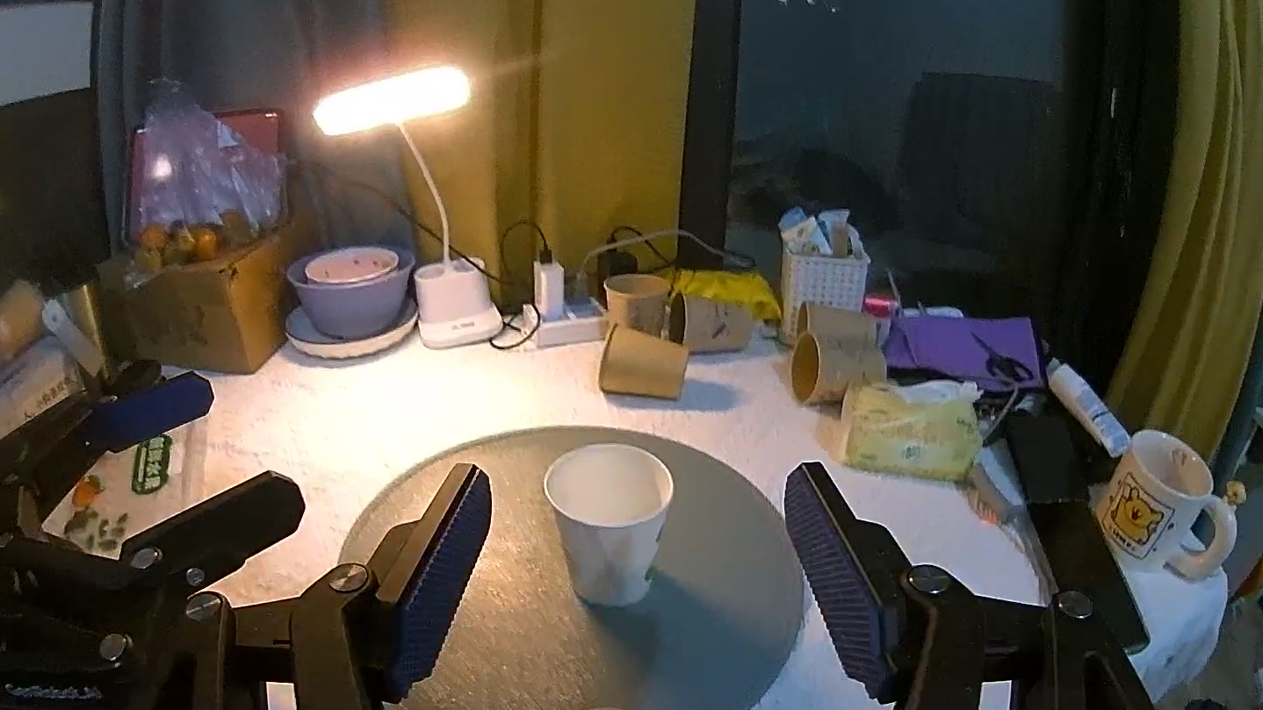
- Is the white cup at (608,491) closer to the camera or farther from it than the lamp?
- closer
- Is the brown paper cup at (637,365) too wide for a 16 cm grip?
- no
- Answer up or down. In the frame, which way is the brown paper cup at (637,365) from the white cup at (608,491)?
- up
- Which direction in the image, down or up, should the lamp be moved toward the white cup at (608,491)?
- down
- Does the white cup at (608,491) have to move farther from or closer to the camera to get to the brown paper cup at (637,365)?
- farther
